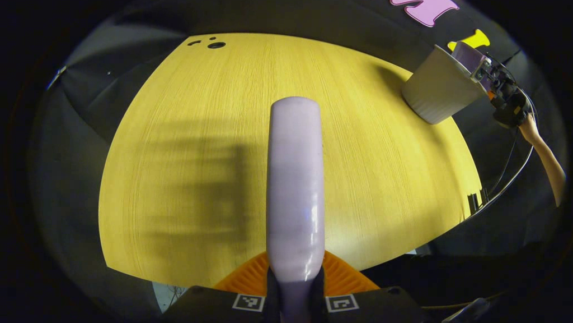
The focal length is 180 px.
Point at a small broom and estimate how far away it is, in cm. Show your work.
Location: (295, 183)
Edges: (266, 232), (324, 232)
Size in the image = 324 - 266 = 58 px
True size ≈ 3.7 cm
Depth = focal length · true size / size in the image = 180 · 3.7 / 58 = 11.5 cm
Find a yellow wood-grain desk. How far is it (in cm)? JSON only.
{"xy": [198, 133], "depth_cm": 25.7}
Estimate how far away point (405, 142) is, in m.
0.365
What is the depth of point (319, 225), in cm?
10.7
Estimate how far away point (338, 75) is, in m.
0.394
